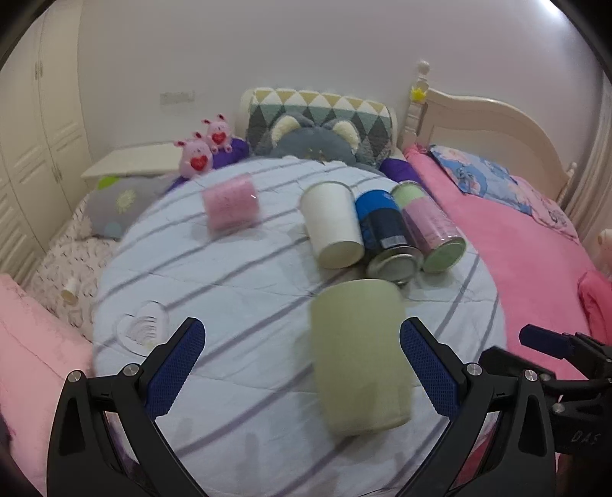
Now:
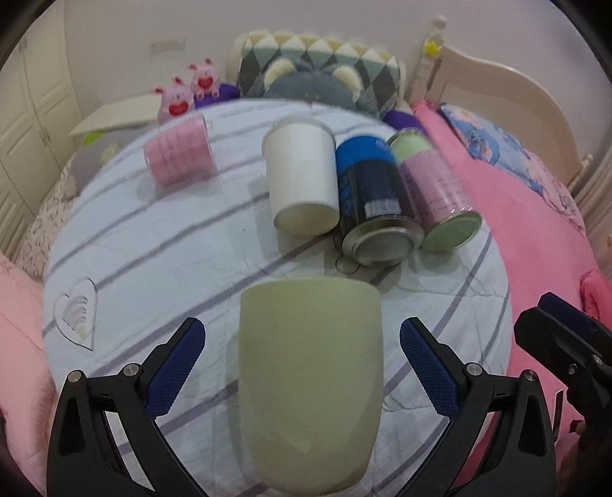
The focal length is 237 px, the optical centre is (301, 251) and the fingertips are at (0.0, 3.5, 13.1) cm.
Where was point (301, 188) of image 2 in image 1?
[336, 232]
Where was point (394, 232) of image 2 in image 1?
[403, 256]
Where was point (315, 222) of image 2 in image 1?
[348, 255]
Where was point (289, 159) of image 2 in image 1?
[324, 211]
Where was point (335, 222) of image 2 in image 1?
[362, 254]
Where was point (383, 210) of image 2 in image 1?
[394, 243]
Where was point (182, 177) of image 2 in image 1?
[233, 224]
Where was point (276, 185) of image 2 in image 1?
[316, 231]
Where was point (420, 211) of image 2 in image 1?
[419, 242]
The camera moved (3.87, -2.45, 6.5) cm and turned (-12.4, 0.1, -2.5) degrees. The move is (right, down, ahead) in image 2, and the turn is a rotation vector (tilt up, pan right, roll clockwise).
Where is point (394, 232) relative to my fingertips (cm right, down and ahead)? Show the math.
Same point in image 1: (403, 256)
Lens distortion: too large to triangulate
Estimated depth ≈ 15.1 cm
Right of the camera ≈ 6.3 cm
Down from the camera ≈ -1.3 cm
From the fingertips = (right, down, depth) - fingertips = (6.3, -1.3, 15.1) - (0.0, 3.5, 13.1) = (6.3, -4.8, 2.0) cm
If I closed now, would that point be between the fingertips? no
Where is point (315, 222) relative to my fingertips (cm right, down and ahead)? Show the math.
Same point in image 1: (348, 255)
Lens distortion: small
Corrected for the turn = (348, 255) rotated by (12.4, -0.1, 2.5) degrees = (349, 205)
Parallax in x = 349 - 315 = 34 px
Pixels from centre = 349 - 301 = 48 px
Depth = (focal length * move right - pixels from centre * move ahead) / parallax = (237 * 3.87 - 48 * 6.5) / 34 = (917.19 - 312) / 34 = 605.19 / 34 = 17.8 cm
Right of the camera = (x - centre x) * depth / focal length = (315 - 301) * 17.8 / 237 = 1.1 cm
Down from the camera = (y - centre y) * depth / focal length = (222 - 251) * 17.8 / 237 = -2.2 cm
From the fingertips = (right, down, depth) - fingertips = (1.1, -2.2, 17.8) - (0.0, 3.5, 13.1) = (1.1, -5.7, 4.7) cm
If I closed now, would that point be between the fingertips? no
